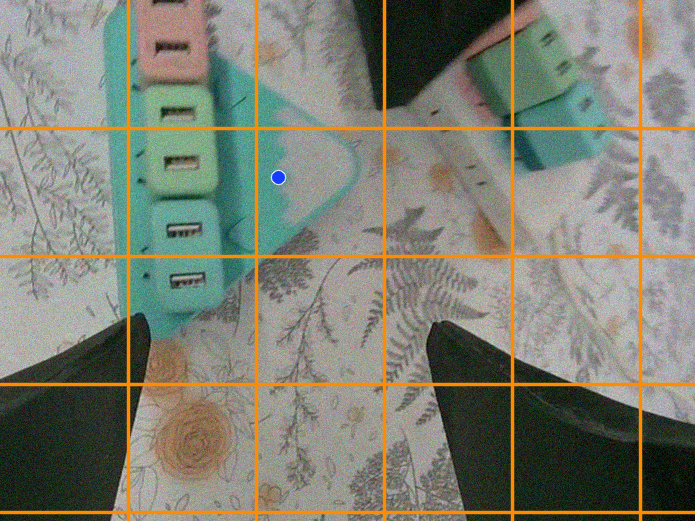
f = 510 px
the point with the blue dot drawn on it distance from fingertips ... 11 centimeters
